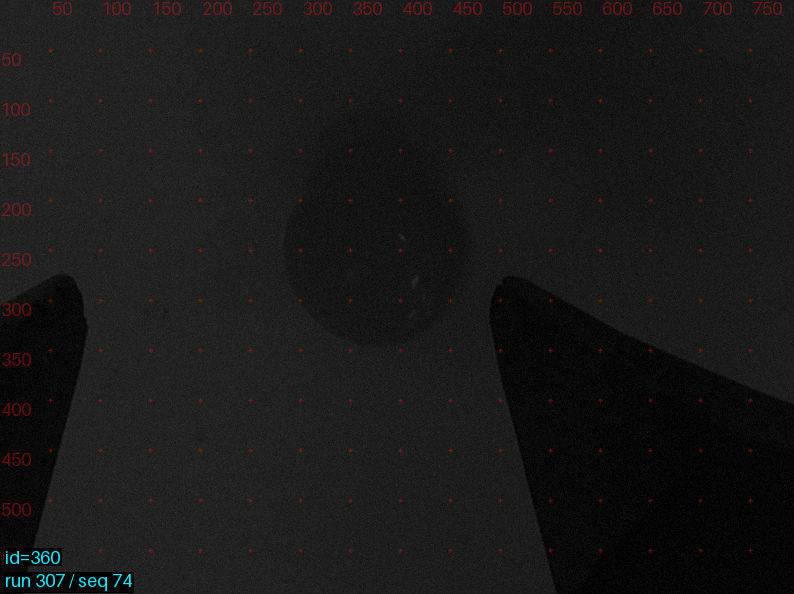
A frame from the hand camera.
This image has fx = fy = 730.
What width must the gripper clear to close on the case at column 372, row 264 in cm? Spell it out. five centimetres
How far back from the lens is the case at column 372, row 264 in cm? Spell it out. nineteen centimetres
